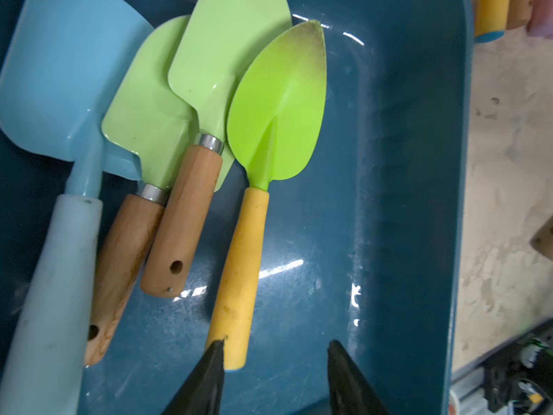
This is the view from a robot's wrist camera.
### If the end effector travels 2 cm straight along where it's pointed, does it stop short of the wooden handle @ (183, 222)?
Yes

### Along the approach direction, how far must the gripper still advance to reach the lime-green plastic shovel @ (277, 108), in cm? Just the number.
9.9

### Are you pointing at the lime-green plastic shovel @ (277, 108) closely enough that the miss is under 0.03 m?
No

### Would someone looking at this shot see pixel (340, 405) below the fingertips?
Yes

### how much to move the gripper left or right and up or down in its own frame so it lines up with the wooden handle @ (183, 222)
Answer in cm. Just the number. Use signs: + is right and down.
[-5.3, -2.2]

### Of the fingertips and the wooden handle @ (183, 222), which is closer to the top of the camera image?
The wooden handle @ (183, 222)

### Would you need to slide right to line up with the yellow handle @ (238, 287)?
No

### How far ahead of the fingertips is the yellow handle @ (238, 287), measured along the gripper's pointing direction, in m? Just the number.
0.041

